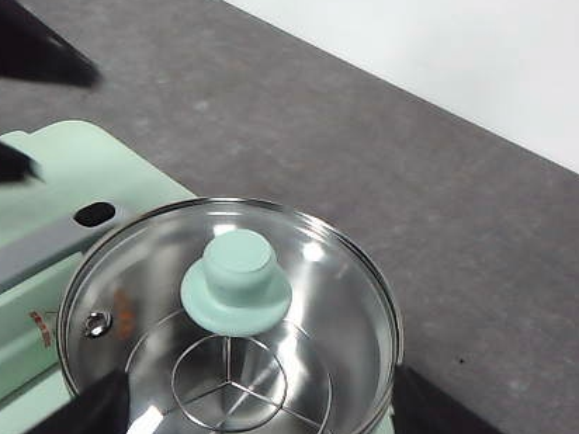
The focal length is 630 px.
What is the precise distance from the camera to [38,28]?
24.7cm

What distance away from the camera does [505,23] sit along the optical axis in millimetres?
647

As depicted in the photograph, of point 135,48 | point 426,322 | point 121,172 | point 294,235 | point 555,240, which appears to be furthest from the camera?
point 135,48

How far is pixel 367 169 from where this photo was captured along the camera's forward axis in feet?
2.07

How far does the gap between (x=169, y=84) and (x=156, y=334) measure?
0.43m

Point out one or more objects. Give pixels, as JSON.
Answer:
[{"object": "wire rack", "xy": [228, 385]}]

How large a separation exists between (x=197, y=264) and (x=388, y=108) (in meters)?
0.48

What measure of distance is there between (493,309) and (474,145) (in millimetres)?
229

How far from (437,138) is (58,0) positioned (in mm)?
514

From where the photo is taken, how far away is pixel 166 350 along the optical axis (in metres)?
0.33

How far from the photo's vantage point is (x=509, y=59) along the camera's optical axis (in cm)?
66.1

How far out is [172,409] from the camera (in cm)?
30.1

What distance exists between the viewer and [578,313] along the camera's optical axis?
519mm

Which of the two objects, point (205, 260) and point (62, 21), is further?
point (62, 21)

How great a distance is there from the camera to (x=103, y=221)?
0.35 meters

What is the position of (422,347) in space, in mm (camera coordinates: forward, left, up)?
(474, -99, -97)

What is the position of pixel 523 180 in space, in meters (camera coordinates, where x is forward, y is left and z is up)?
(0.645, -0.232, 0.036)

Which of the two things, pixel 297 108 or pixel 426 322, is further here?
pixel 297 108
